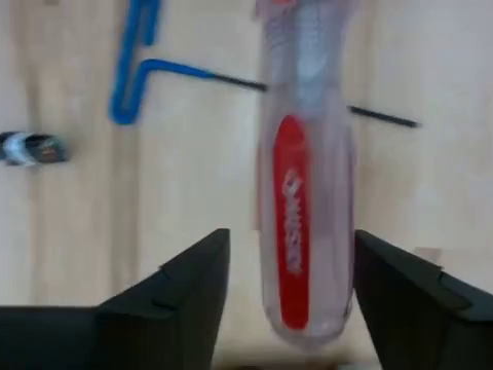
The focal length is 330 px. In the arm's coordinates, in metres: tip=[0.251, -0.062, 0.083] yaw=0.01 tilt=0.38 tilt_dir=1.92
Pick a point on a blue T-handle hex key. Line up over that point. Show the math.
Blue T-handle hex key: at (167, 66)
Where the gripper would land: (296, 222)
Gap right in the image ≈ -0.072 m
Gap up in the image ≈ 0.091 m
Image right, in the arm's axes = (cos(yaw), sin(yaw)) = (cos(0.01), sin(0.01)) = (1.000, 0.010)
Image up, in the arm's axes = (-sin(yaw), cos(yaw)) = (-0.010, 1.000)
Move = gap right × image right + gap up × image up = -0.072 × (1.000, 0.010) + 0.091 × (-0.010, 1.000) = (-0.073, 0.090) m
New position = tip + move = (0.251, -0.062) + (-0.073, 0.090) = (0.178, 0.028) m
Distance to move = √((-0.073)² + 0.090²) = 0.116 m
Lined up before moving (within 0.02 m)? 0.116 ≥ 0.02, so no
